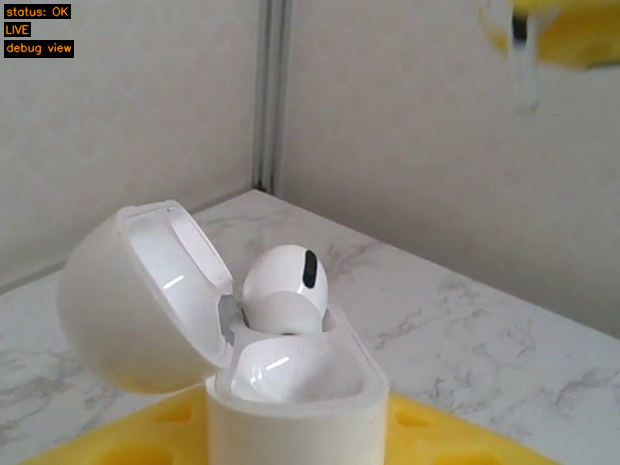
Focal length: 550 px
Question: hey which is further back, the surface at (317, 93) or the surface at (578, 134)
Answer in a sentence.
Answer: My answer is the surface at (317, 93).

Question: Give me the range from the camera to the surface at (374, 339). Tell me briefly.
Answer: Roughly 568 millimetres.

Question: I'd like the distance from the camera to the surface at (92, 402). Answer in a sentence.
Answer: It's about 454 millimetres away.

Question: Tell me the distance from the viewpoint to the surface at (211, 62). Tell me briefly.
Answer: Approximately 756 millimetres.

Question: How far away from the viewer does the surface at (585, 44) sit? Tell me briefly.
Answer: 143 millimetres from the camera.

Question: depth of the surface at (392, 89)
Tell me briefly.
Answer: About 758 millimetres.

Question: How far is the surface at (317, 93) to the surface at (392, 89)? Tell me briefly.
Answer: Looks like 127 millimetres.

